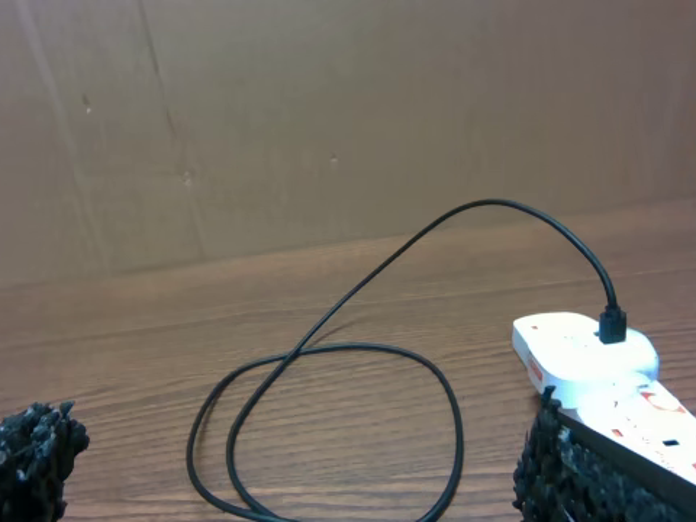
the spot at pixel (473, 399) z distance from camera (mm):
359
the spot at pixel (189, 277) camera distance (mm):
597
range to the spot at pixel (635, 471) (mm):
71
measured depth of the spot at pixel (413, 126) (mm):
585
the spot at pixel (340, 171) z-depth (mm):
602
est. distance the spot at pixel (413, 137) to the spot at pixel (635, 471) (mm):
552
